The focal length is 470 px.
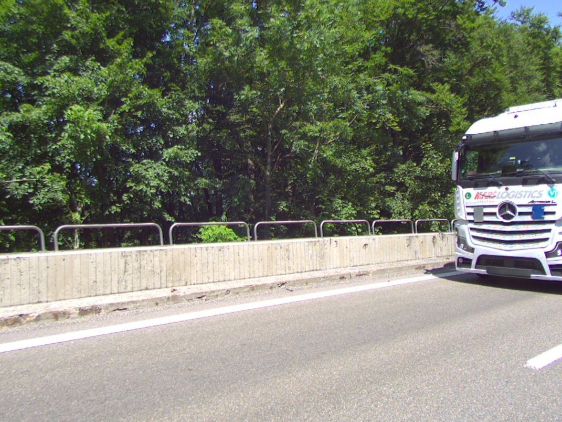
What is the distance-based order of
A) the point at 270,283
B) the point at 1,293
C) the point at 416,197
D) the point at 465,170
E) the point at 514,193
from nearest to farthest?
the point at 1,293
the point at 270,283
the point at 514,193
the point at 465,170
the point at 416,197

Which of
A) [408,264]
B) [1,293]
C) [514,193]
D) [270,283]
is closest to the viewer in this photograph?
[1,293]

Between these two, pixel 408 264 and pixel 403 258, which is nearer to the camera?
pixel 408 264

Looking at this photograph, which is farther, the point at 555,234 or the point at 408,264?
the point at 408,264

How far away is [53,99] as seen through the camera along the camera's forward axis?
1226 centimetres

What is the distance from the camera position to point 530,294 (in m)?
8.83

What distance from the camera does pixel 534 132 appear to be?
31.6ft

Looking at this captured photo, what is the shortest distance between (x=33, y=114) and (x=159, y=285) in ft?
26.4

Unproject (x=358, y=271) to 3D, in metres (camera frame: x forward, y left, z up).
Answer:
(10.82, -1.71, -1.32)

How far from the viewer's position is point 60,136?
37.0 ft

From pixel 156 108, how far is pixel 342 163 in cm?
1094

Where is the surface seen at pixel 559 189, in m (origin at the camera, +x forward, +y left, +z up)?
(9.14, -5.13, 0.39)

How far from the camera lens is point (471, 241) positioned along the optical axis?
33.9 ft

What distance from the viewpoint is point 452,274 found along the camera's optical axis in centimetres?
1130

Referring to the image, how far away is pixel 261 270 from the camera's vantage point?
971cm

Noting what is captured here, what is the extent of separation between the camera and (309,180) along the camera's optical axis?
17.8m

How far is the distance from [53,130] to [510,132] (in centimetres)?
1293

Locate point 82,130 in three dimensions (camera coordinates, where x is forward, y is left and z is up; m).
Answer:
(11.54, 4.97, 1.94)

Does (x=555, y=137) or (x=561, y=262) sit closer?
(x=561, y=262)

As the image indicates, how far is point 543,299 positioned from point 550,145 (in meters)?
4.44

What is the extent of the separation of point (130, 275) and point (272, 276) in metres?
2.99

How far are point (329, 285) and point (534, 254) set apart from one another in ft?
12.8

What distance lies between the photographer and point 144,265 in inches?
314
